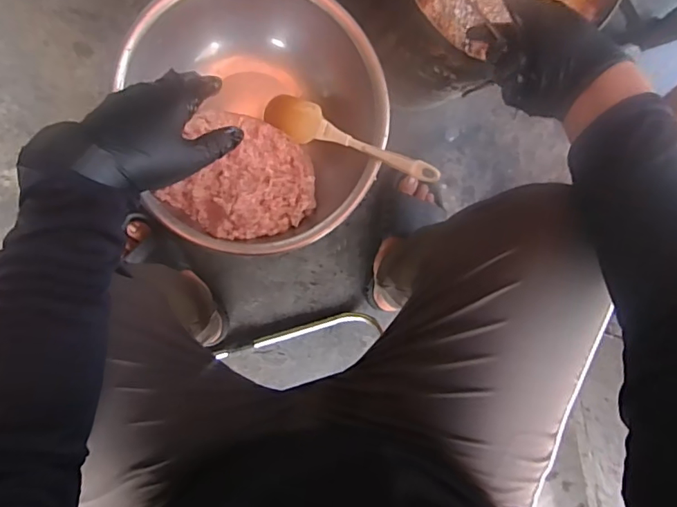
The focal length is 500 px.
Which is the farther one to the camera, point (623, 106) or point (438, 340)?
point (438, 340)

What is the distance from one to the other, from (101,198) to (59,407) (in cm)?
15.1

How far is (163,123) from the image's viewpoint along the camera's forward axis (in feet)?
1.21

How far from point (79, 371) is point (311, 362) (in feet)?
2.16

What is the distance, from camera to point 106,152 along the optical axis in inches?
13.24

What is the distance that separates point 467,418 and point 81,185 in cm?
39.8

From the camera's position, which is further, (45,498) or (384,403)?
(384,403)

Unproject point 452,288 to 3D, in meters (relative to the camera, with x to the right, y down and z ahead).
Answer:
(0.112, 0.035, 0.504)

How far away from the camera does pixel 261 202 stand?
0.58 meters

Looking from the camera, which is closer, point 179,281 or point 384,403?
point 384,403

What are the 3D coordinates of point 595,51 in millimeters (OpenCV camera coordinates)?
(218, -172, 441)

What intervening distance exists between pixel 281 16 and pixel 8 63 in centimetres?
50.2

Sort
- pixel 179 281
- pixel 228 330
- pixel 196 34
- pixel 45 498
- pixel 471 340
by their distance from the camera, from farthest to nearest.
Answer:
1. pixel 228 330
2. pixel 179 281
3. pixel 196 34
4. pixel 471 340
5. pixel 45 498

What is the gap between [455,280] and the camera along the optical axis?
0.51 m

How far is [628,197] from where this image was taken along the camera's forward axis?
1.319ft

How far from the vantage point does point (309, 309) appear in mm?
962

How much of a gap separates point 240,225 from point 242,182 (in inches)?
2.07

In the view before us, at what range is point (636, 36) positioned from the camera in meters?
0.81

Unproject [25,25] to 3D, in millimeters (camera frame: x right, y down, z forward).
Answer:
(-487, -355, 742)

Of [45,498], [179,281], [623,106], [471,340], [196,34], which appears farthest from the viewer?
[179,281]

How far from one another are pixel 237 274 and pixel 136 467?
1.688 feet

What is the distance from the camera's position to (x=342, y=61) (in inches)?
22.75

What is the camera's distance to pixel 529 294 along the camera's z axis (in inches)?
18.22
